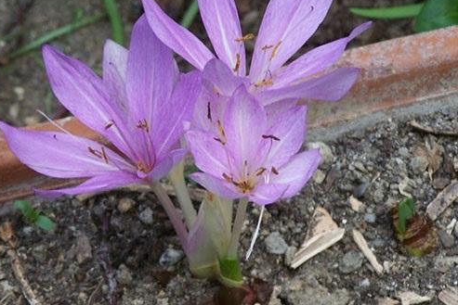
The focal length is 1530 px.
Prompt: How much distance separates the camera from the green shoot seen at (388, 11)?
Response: 78.0 centimeters

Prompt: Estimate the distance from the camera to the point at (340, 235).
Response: 62.7 centimeters

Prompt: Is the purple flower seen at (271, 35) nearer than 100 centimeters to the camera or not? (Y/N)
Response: Y

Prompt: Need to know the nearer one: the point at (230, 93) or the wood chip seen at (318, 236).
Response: the point at (230, 93)

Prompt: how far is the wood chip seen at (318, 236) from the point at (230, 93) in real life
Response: 12.0 centimeters

